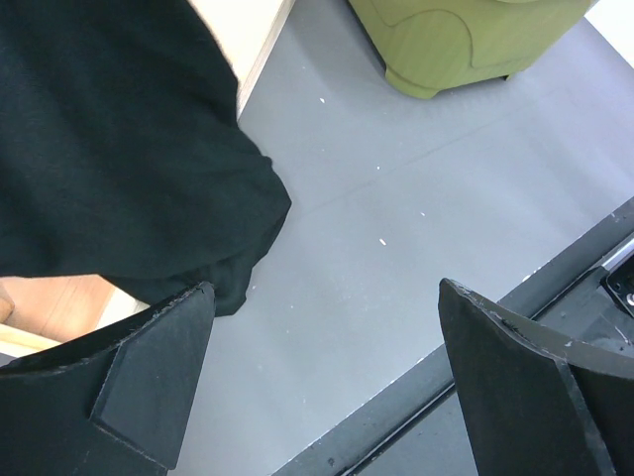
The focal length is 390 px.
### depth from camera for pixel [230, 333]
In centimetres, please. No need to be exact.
35 centimetres

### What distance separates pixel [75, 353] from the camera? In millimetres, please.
79 millimetres

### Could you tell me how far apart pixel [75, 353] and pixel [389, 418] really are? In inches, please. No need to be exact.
13 inches

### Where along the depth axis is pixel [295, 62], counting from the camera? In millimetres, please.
471 millimetres

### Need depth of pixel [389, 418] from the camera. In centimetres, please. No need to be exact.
35 centimetres

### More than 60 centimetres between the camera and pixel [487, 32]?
no

